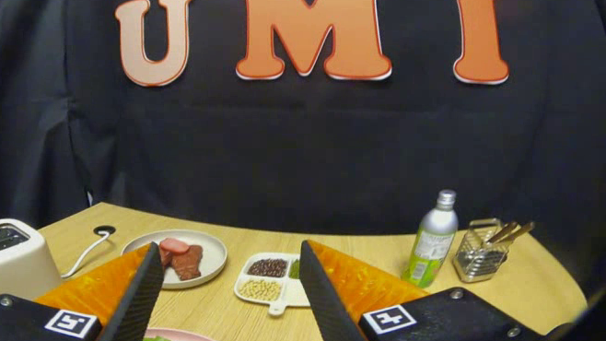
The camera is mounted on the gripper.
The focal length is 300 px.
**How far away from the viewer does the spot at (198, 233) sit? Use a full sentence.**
The estimated depth of the spot at (198, 233) from the camera is 60.2 centimeters.

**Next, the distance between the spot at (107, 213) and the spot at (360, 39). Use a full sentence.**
The segment joining the spot at (107, 213) and the spot at (360, 39) has a length of 81.1 centimeters.

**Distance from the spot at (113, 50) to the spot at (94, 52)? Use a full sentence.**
The Euclidean distance from the spot at (94, 52) to the spot at (113, 50) measures 10.8 centimeters.

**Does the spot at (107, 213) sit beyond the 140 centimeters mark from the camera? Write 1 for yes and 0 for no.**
0

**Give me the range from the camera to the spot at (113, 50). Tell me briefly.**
The depth at the spot at (113, 50) is 80.2 centimeters.

